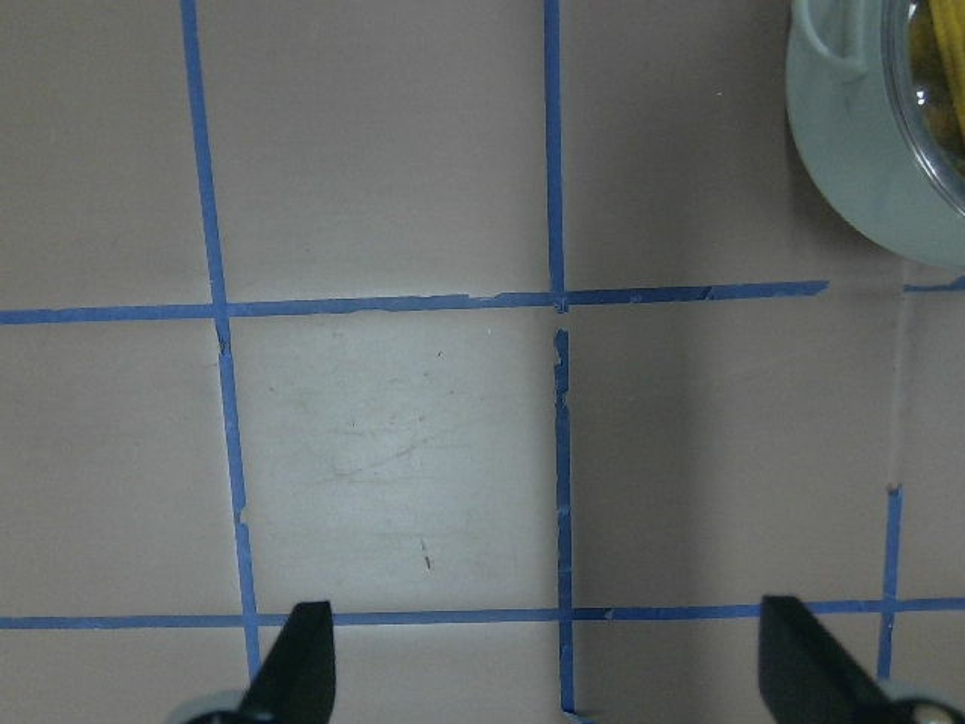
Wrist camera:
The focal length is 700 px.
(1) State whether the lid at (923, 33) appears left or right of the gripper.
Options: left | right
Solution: right
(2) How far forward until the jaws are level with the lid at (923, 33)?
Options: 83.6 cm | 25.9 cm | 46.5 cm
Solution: 25.9 cm
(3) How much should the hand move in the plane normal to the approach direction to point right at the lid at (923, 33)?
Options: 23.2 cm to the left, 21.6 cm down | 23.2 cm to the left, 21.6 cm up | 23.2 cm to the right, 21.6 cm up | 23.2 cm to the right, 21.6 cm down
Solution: 23.2 cm to the right, 21.6 cm up
